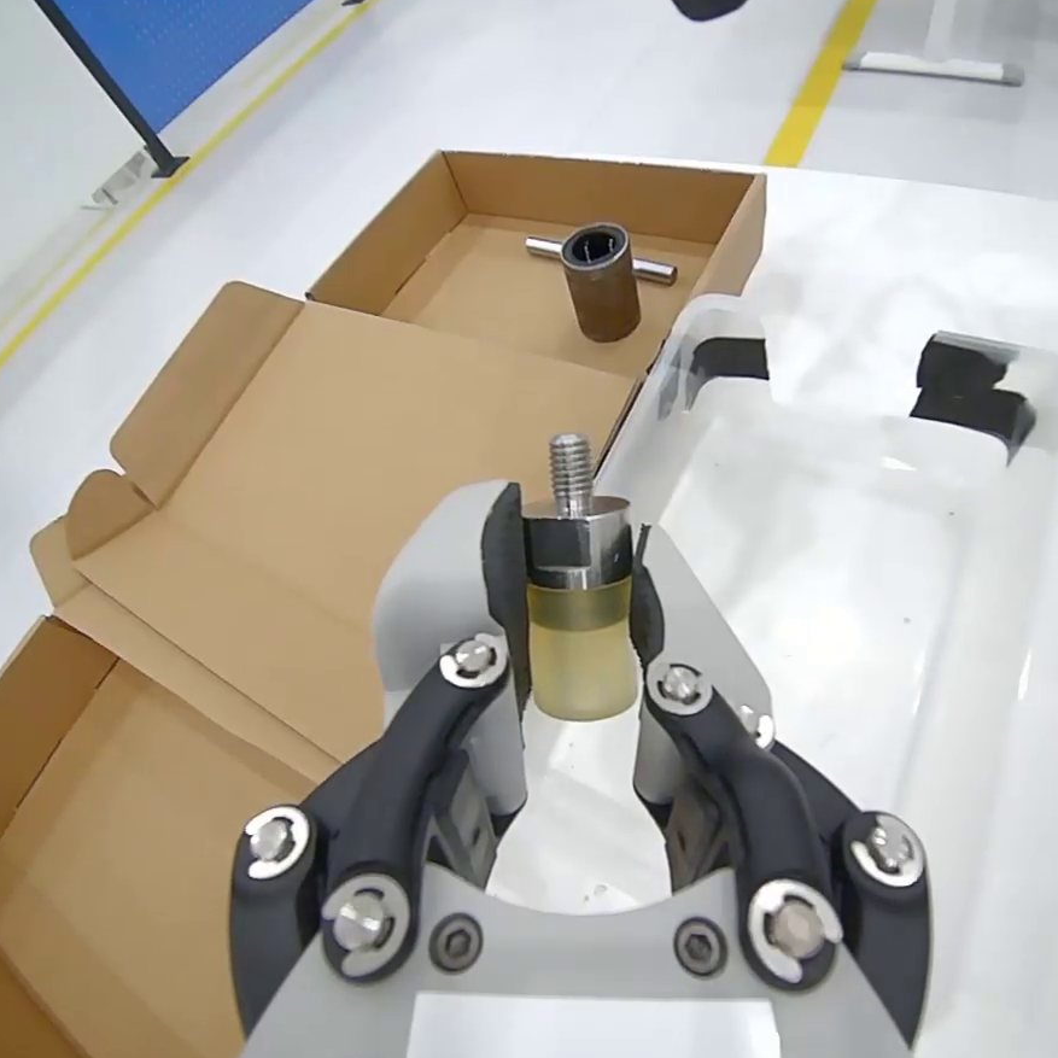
length the dark cylinder at [597, 252] please
(Unit: millimetres) A rough figure will do.
Answer: It comes to about 85 mm.
i wonder if the dark cylinder at [597, 252] is wider than 60 mm
True or false?
Answer: false
Give me the range from the camera to the dark cylinder at [597, 252]. (Unit: millimetres) A rough figure will do.
Answer: 440 mm from the camera.
